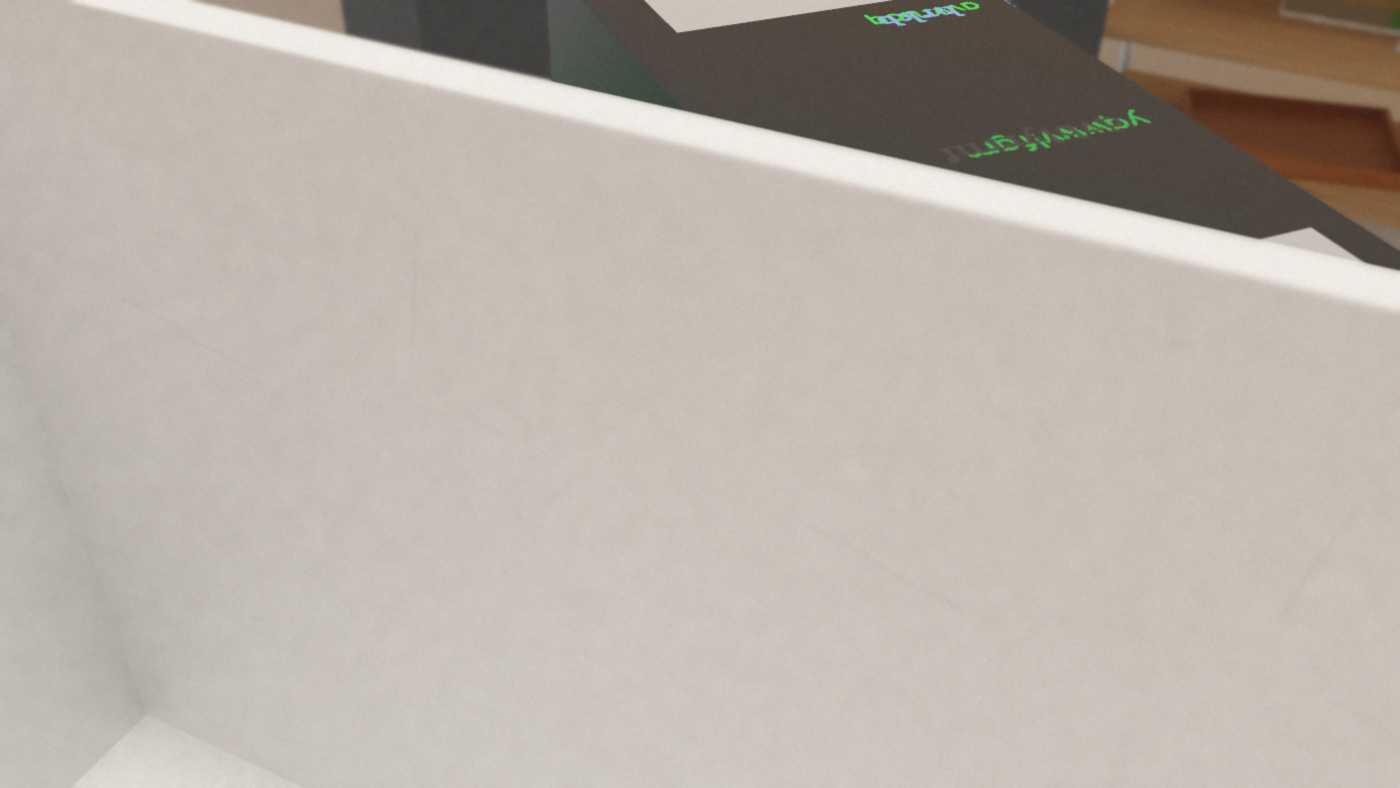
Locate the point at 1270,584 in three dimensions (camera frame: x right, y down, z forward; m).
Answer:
(0.043, 0.014, 0.103)

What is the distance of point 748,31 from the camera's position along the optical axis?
0.250 metres

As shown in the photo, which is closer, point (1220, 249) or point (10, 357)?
point (1220, 249)

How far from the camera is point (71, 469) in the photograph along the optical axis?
17.7 centimetres

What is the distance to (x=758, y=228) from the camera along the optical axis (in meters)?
0.107

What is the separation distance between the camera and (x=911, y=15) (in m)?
0.257

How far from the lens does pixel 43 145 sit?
14.2 cm

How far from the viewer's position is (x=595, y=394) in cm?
12.5

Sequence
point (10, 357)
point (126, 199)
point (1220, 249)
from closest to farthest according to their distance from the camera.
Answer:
point (1220, 249) → point (126, 199) → point (10, 357)

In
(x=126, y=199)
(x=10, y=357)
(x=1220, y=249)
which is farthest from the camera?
(x=10, y=357)

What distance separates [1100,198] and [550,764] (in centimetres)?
11.3

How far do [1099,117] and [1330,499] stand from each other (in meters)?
0.137

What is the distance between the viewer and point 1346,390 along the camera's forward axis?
0.092 m

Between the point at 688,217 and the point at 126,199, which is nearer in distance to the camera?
the point at 688,217

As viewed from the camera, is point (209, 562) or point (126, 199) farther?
point (209, 562)

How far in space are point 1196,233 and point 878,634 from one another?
0.049m

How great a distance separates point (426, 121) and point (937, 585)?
6.0 centimetres

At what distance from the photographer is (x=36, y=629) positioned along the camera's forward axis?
0.598ft

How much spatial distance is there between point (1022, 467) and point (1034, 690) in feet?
0.080

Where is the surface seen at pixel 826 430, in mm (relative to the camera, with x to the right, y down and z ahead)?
(11, 3, 115)

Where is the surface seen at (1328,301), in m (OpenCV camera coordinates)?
(0.041, -0.006, 0.089)

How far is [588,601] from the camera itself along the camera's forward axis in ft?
0.468

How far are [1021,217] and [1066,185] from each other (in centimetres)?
11.3
